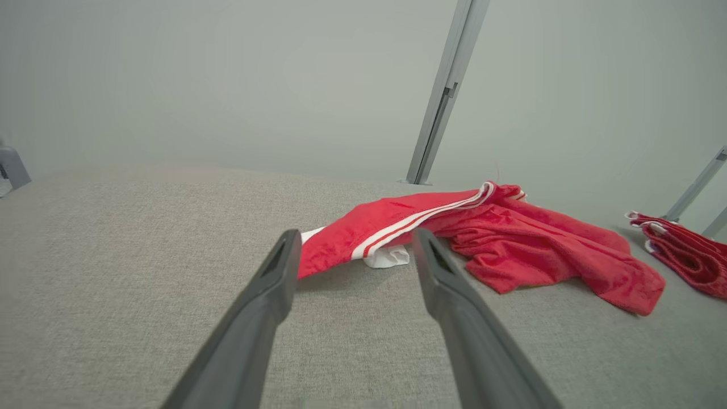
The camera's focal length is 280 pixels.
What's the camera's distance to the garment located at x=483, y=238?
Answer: 275 millimeters
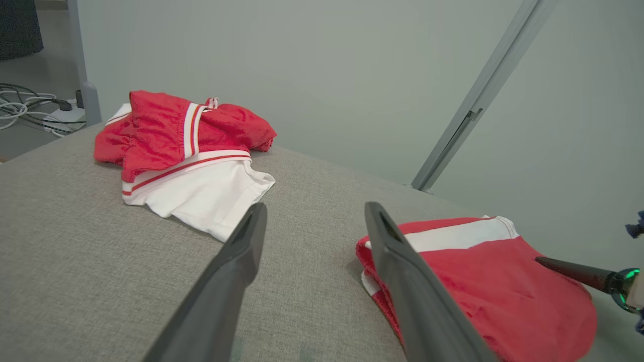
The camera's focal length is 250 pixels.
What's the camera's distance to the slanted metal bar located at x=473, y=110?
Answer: 630 millimeters
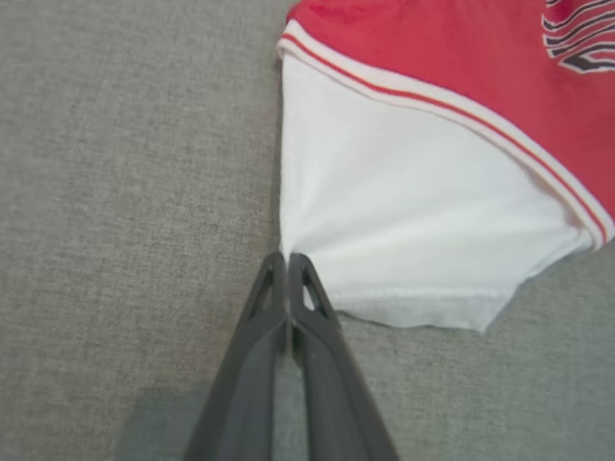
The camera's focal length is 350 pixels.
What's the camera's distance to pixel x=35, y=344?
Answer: 94 millimeters
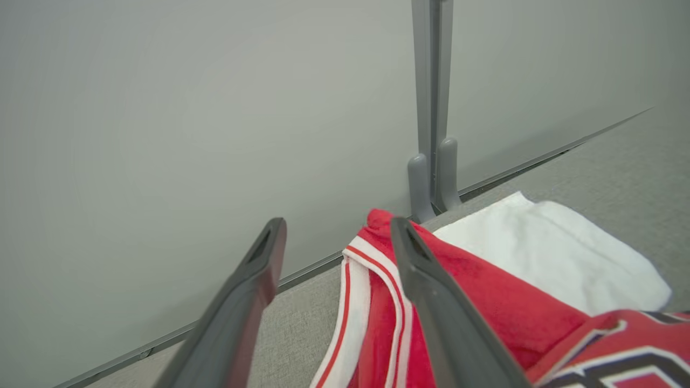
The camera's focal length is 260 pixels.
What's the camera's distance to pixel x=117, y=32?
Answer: 248 millimeters
